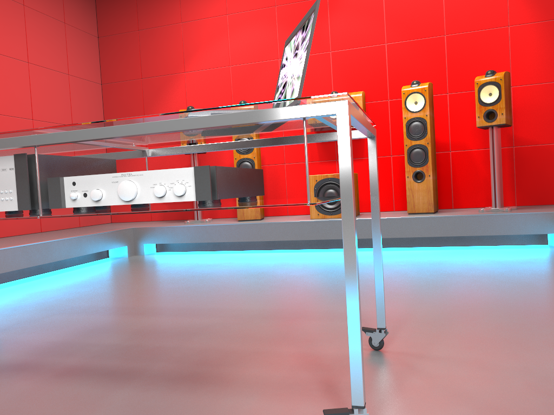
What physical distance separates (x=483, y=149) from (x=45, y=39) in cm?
405

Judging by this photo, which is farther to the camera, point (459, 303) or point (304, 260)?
point (304, 260)

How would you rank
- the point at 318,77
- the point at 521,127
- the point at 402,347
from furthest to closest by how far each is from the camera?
the point at 318,77
the point at 521,127
the point at 402,347

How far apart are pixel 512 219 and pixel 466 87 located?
1.35 m

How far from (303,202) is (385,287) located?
1.45 meters

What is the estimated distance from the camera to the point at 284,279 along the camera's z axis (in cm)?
271

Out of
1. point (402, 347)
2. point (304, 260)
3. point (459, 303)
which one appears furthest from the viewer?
point (304, 260)

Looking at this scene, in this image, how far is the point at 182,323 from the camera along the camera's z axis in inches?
75.3

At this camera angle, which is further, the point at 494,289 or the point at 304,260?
the point at 304,260

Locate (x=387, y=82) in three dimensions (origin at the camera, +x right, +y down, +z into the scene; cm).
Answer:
(98, -112, 429)

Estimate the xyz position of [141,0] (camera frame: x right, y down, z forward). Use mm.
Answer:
(-1404, -2149, 4970)

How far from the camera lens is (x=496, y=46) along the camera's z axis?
4.01 metres

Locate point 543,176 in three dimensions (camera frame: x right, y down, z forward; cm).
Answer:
(220, -26, 396)

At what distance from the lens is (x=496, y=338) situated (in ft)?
4.97

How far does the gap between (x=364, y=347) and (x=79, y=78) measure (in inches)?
173

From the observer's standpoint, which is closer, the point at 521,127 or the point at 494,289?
the point at 494,289

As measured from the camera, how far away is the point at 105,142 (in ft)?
4.79

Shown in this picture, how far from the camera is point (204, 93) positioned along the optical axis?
15.8 feet

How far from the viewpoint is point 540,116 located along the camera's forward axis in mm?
3946

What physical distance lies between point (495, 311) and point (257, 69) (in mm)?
3461

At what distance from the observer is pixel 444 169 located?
4184 mm

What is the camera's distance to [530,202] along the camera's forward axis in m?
4.00

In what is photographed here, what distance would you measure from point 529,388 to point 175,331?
3.89 ft
